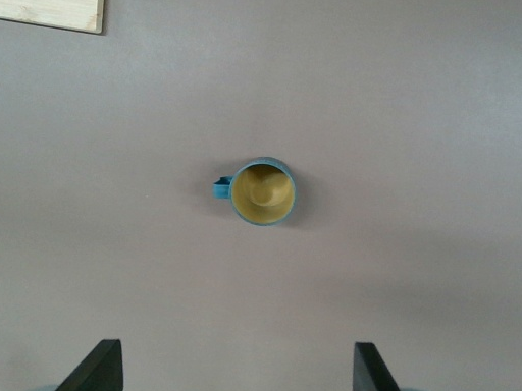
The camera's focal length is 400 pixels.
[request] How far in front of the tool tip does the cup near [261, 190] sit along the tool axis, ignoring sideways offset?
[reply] 42 cm.
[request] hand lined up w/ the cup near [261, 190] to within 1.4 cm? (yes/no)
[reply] no
